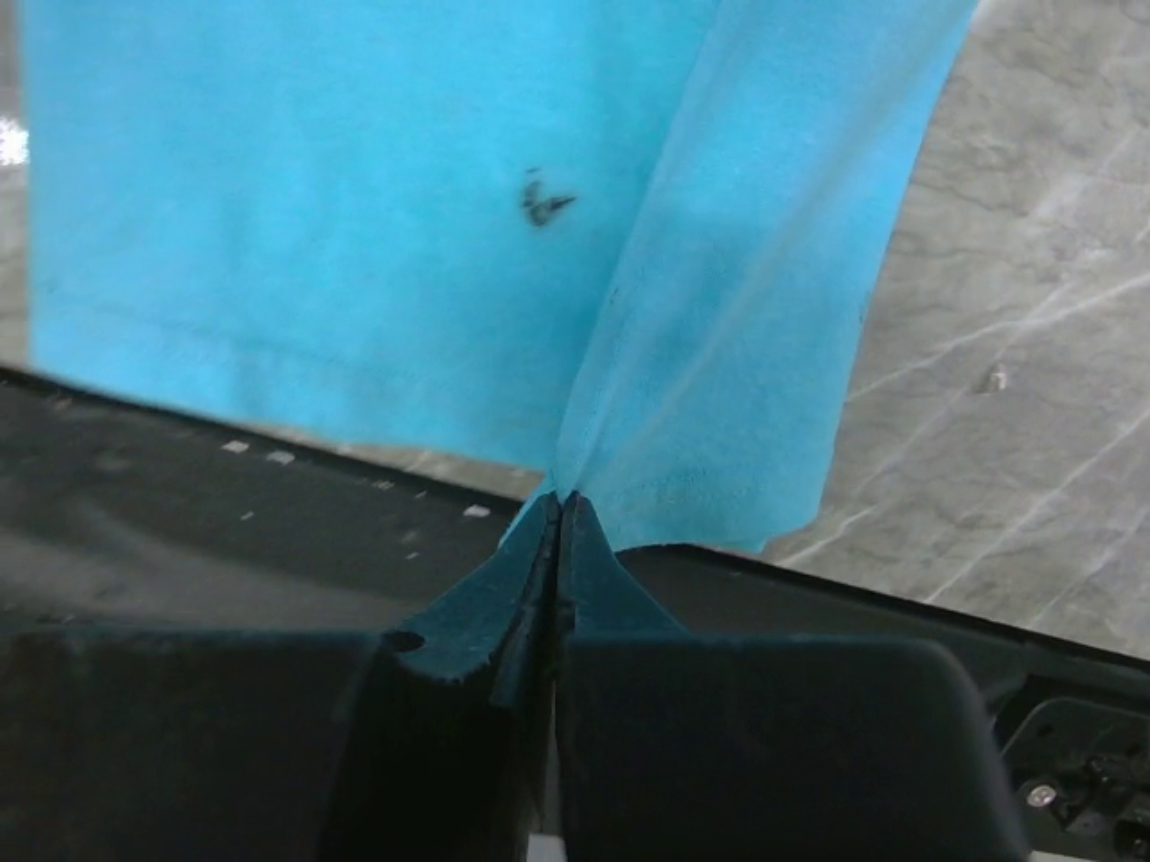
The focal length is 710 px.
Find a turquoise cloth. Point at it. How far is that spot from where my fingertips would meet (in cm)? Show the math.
Where the fingertips would meet: pixel (563, 515), depth ~ 14.9 cm
Turquoise cloth: pixel (568, 237), depth ~ 16.6 cm
Forward = object depth - fingertip depth = 16.6 - 14.9 = 1.7 cm
Right of the fingertips ~ 0.0 cm
Down from the fingertips ~ -6.3 cm
Distance = sqrt(forward**2 + right**2 + down**2) = sqrt(1.7**2 + 0.0**2 + (-6.3)**2) = 6.5 cm
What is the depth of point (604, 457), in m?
0.183
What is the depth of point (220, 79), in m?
0.145
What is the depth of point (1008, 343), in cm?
19.2
